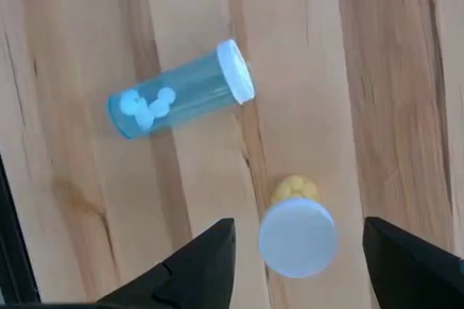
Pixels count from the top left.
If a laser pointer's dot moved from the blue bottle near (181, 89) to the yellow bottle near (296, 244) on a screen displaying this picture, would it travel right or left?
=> right
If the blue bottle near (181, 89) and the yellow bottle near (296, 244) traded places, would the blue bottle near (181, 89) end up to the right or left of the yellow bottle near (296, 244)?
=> right
